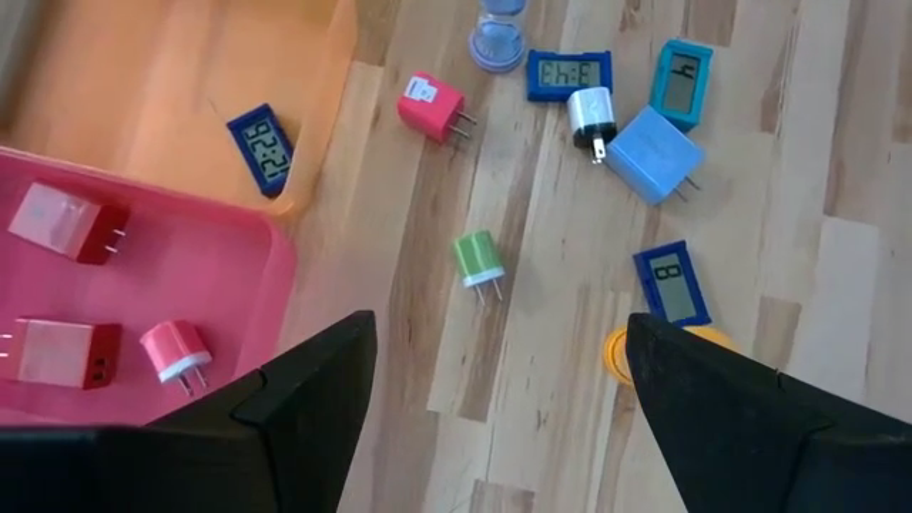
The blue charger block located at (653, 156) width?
It's about 5.5 centimeters across.
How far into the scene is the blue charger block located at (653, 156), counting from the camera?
It's 32.6 centimeters away.
